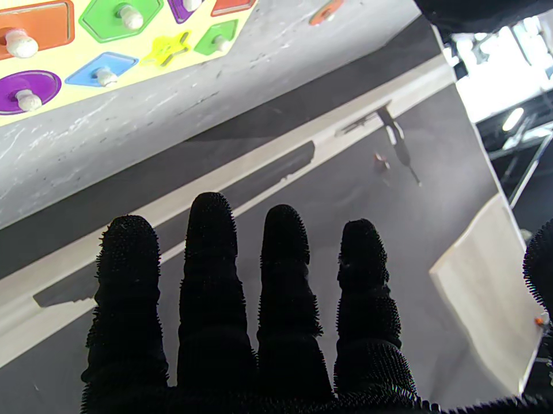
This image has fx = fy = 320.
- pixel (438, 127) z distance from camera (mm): 989
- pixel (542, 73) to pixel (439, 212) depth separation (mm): 2919
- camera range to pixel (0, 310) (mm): 430
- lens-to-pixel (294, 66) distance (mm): 569
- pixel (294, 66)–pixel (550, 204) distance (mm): 4735
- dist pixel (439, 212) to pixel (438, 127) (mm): 279
